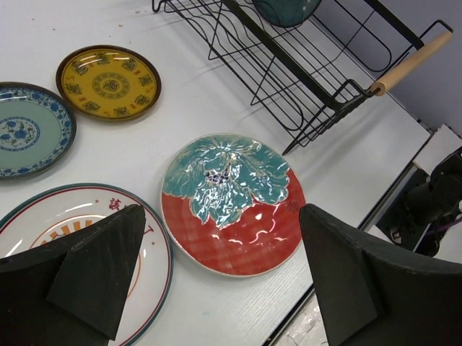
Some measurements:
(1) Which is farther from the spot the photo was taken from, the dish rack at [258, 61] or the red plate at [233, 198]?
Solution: dish rack
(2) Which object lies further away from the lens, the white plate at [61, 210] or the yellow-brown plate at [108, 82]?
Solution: yellow-brown plate
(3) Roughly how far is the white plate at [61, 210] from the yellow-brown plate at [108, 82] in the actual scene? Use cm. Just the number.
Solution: 21.9
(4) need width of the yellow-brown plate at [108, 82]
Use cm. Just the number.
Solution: 14.9
